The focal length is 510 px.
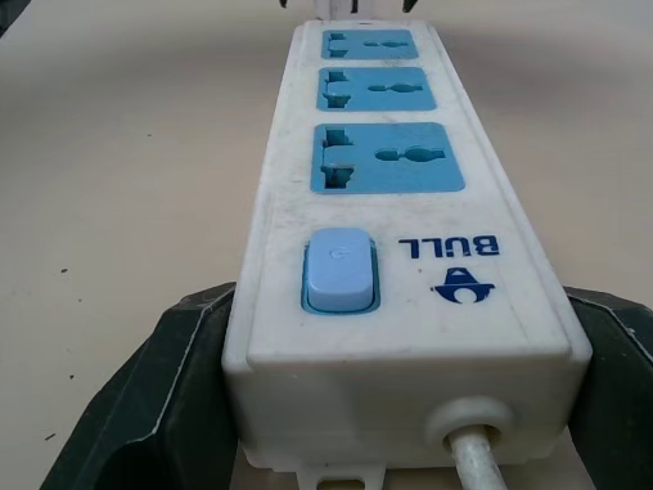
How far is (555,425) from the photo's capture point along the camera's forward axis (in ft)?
0.258

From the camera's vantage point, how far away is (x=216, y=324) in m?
0.077

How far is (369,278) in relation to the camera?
0.259 ft

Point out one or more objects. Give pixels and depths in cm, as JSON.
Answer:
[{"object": "power strip", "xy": [393, 187], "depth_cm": 10.5}]

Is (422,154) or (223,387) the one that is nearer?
(223,387)

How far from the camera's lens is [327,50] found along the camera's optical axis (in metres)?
0.171

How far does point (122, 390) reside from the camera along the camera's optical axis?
0.209 ft

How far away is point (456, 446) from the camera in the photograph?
78 millimetres

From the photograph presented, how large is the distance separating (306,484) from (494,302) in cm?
4.6

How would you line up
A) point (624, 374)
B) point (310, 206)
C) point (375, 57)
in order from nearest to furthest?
point (624, 374)
point (310, 206)
point (375, 57)

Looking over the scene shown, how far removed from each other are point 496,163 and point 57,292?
0.113 meters

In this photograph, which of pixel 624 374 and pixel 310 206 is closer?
pixel 624 374

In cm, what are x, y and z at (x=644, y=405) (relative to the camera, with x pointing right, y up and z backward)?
(4.1, -2.1, -6.3)

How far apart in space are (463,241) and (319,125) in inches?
2.16

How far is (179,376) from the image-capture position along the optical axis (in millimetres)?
65

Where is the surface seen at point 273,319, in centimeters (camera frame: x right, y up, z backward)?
(-0.8, -1.1, -7.7)

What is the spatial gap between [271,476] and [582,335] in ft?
0.197

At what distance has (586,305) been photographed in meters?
0.076
